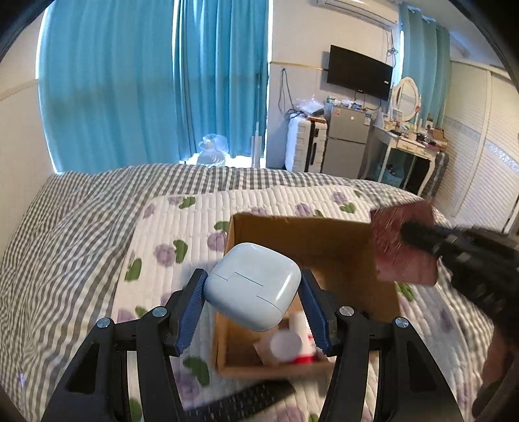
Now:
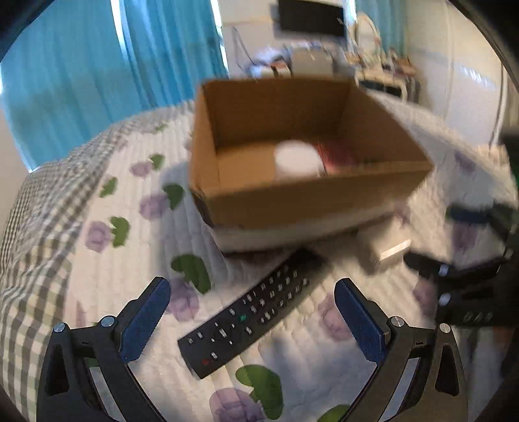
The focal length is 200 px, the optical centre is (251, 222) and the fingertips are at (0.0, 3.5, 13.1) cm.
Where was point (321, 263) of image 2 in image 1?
[288, 386]
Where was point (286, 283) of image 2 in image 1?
[261, 397]
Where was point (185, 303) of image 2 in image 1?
[189, 389]
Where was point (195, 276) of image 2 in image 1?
[199, 373]
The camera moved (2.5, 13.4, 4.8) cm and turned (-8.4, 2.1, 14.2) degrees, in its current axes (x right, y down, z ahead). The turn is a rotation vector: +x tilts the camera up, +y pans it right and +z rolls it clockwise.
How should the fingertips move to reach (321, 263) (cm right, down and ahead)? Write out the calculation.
Match in image 1: (288, 386)
Lens distortion: too large to triangulate
Depth by eye ≈ 18.0 cm
Right of the camera ≈ 6.7 cm
Down from the camera ≈ 3.9 cm
From the fingertips = (right, down, depth) − fingertips = (6.7, 3.9, 18.0) − (0.0, 3.5, 13.1) = (6.7, 0.4, 4.9) cm
Between the fingers? no
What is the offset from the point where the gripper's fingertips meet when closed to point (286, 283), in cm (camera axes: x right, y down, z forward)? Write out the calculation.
Match in image 1: (261, 397)
Lens distortion: too large to triangulate
Depth by eye ≈ 16.9 cm
Right of the camera ≈ 3.1 cm
Down from the camera ≈ 5.4 cm
From the fingertips = (right, down, depth) − fingertips = (3.1, 5.4, 16.9) − (0.0, 3.5, 13.1) = (3.1, 1.9, 3.8) cm
Between the fingers? no
